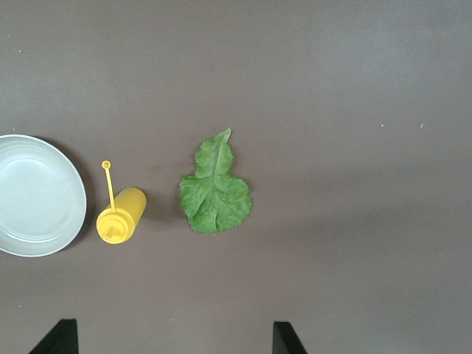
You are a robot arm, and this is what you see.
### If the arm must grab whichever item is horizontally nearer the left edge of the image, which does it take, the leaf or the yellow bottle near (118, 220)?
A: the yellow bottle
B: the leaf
A

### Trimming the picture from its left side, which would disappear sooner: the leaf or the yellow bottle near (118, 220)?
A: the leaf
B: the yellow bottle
B

